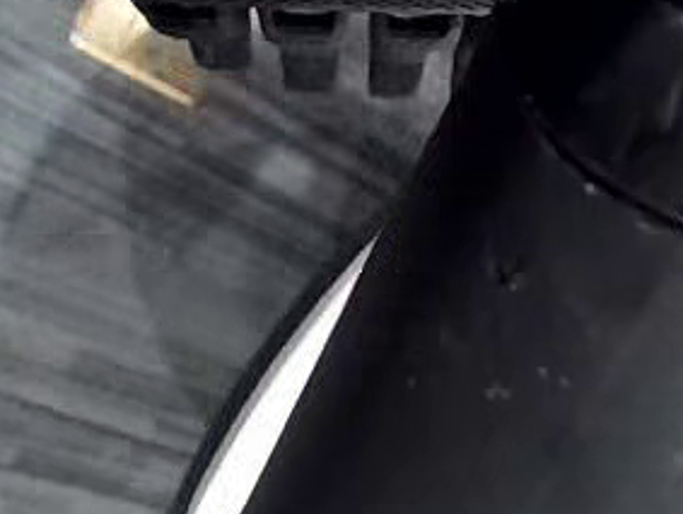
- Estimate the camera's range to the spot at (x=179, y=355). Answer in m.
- 0.74 m
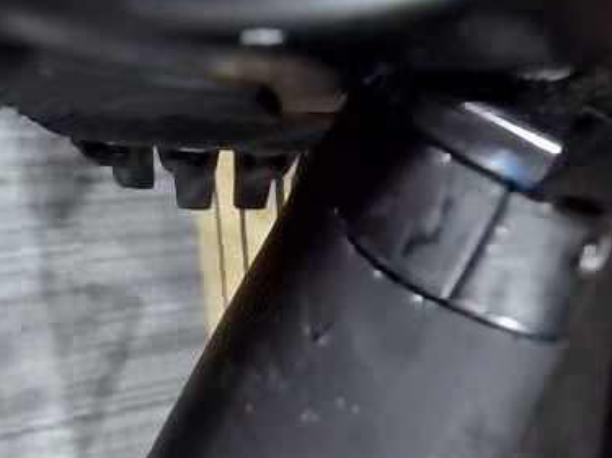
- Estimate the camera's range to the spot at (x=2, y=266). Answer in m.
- 0.56 m
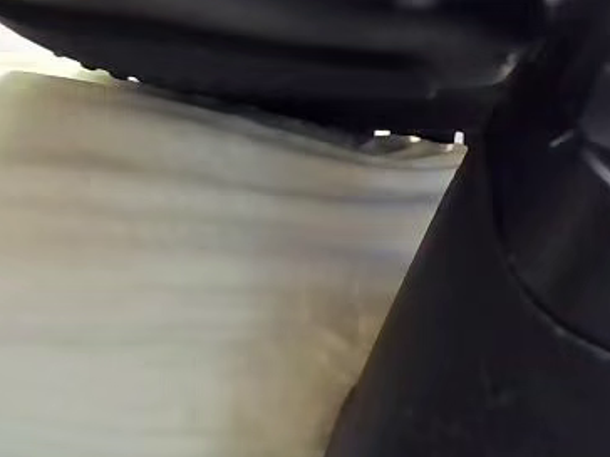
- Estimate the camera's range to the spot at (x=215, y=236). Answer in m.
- 0.09 m
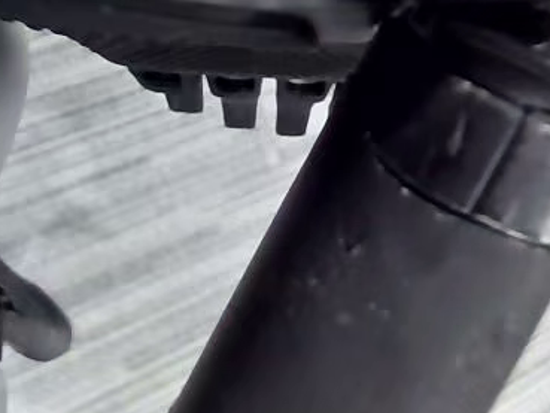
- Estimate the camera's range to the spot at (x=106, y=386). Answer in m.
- 0.65 m
